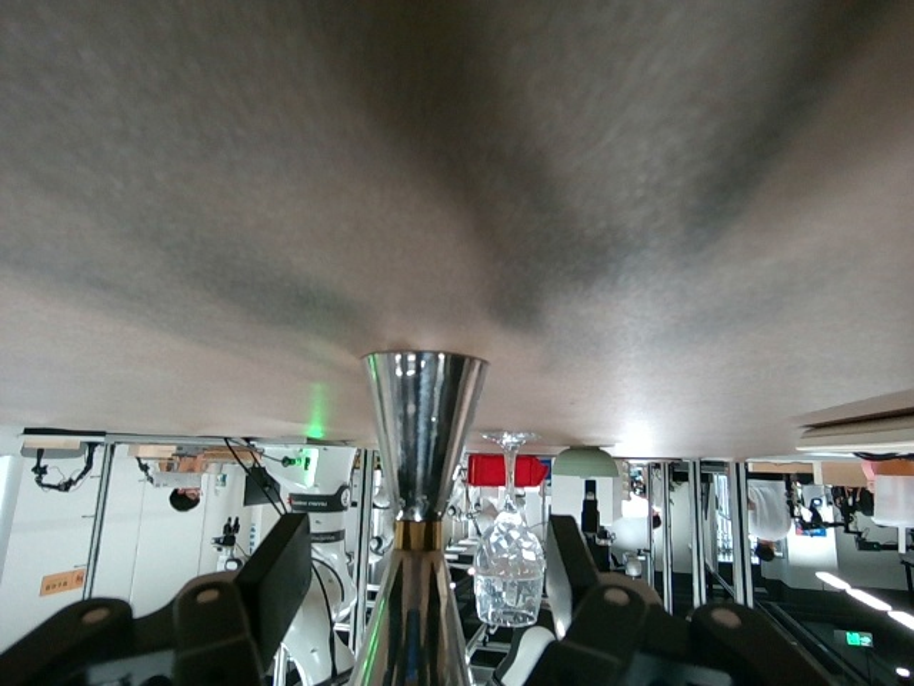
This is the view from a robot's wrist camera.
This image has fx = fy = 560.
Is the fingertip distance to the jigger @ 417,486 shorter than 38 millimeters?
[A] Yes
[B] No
[A] Yes
